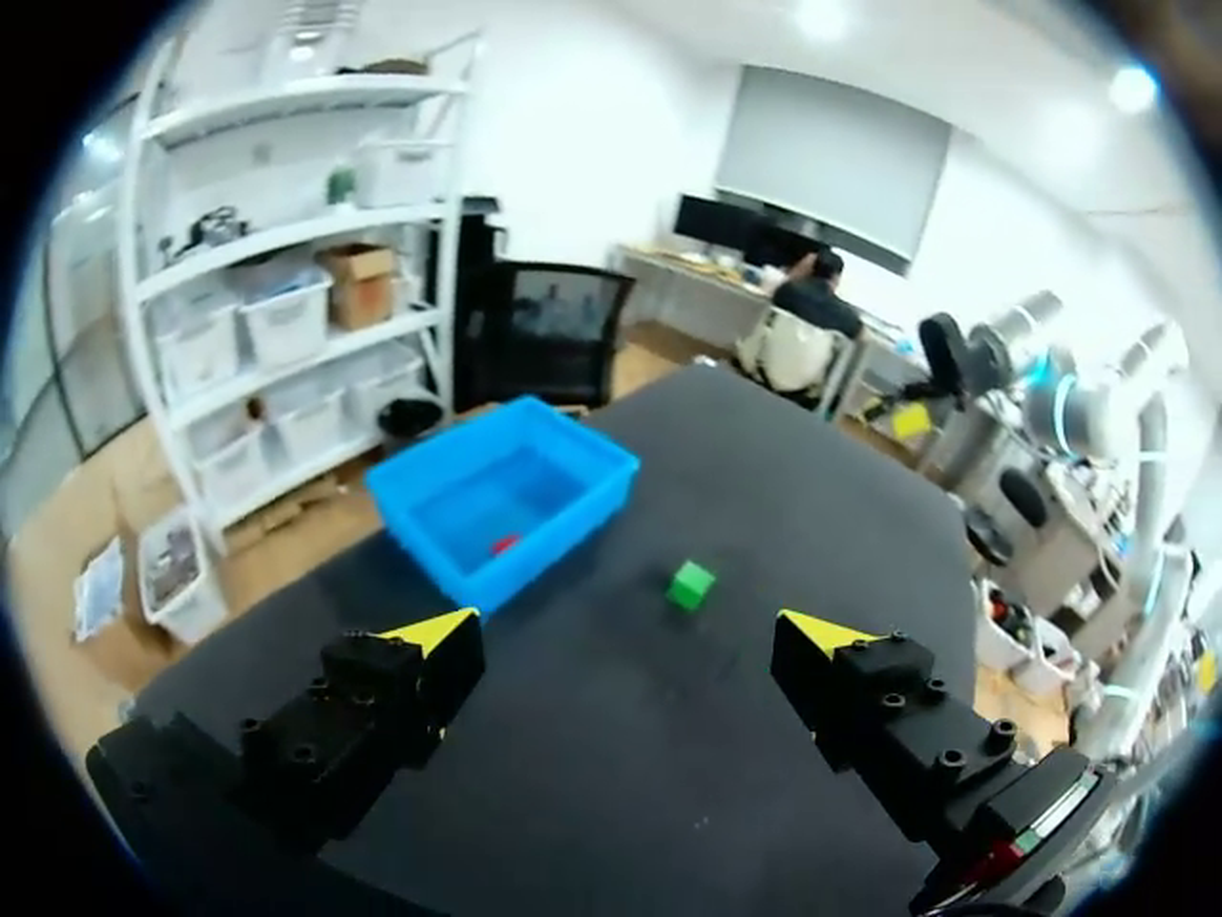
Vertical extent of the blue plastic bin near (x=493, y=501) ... 7.0cm.
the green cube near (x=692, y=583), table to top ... 2.9cm.
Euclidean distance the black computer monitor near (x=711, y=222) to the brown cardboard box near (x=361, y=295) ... 260.1cm.
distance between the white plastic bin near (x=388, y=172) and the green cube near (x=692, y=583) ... 136.5cm.
